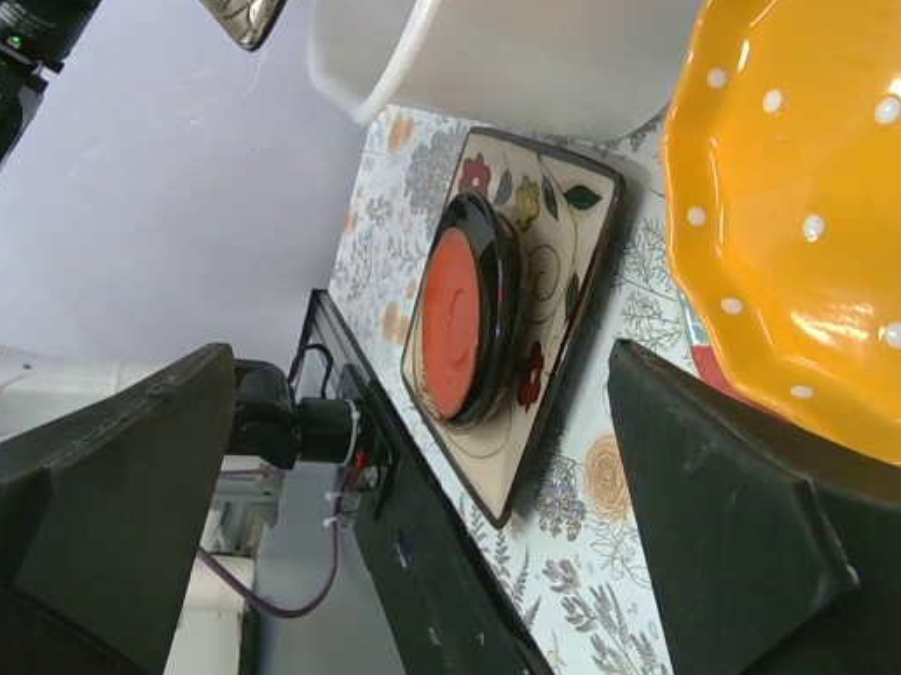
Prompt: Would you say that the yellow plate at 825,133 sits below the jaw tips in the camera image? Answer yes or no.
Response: No.

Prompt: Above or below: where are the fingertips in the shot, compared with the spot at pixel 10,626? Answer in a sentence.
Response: In the shot, the fingertips are above the spot at pixel 10,626.

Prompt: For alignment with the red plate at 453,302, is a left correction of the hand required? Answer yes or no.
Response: No

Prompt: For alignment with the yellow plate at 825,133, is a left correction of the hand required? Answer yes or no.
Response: No

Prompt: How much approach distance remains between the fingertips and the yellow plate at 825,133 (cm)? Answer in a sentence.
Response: The fingertips would draw level with the yellow plate at 825,133 after a forward move of 9.5 centimeters.

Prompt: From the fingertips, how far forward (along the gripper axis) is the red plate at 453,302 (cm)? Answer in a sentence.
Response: The approach-axis offset between the TCP and the red plate at 453,302 is 18.8 centimeters.

